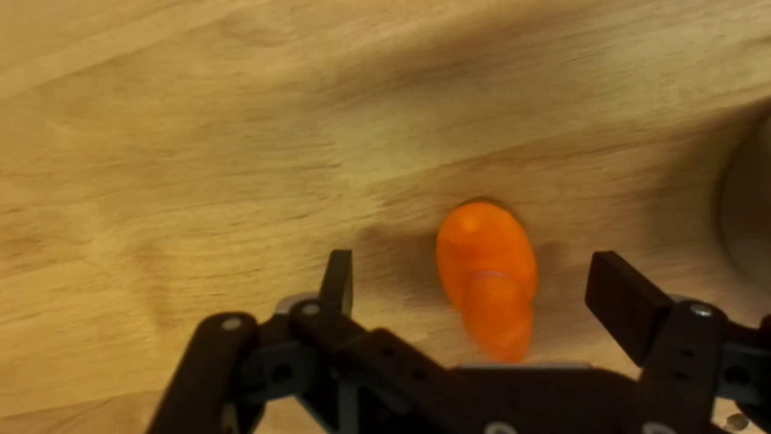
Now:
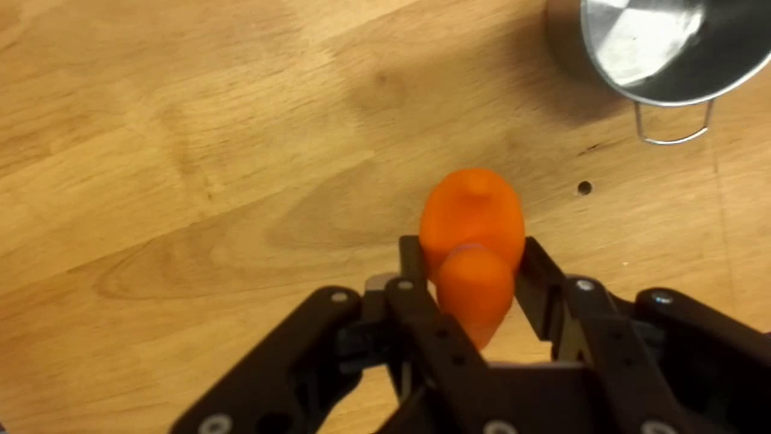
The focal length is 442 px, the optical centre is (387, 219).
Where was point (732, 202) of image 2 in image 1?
out of view
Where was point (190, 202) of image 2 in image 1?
[166, 361]
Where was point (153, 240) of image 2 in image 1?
[114, 398]
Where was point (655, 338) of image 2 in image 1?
on the gripper
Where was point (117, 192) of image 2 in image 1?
[71, 336]
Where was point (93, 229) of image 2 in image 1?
[38, 375]
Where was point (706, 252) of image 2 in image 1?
out of view
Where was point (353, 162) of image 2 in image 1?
hidden
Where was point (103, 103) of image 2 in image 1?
[58, 228]
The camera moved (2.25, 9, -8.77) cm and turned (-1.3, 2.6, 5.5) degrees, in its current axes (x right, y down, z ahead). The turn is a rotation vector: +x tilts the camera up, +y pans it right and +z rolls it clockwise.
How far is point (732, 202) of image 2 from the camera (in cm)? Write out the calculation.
In image 1: out of view, so can't triangulate
Estimated depth ≈ 28.9 cm
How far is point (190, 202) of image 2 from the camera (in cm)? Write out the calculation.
In image 1: (166, 361)
Lens distortion: small
With the camera's turn undone = (166, 361) rotated by (1.3, -2.6, -5.5) degrees = (157, 375)
Shift in y = 375 - 202 = 173 px
Pixels from centre = 375 - 219 = 156 px
Depth = (focal length × move down - pixels from centre × move ahead) / shift = (442 × 9 - 156 × (-8.77)) / 173 = (3978 - (-1368.12)) / 173 = 5346.12 / 173 = 30.9 cm
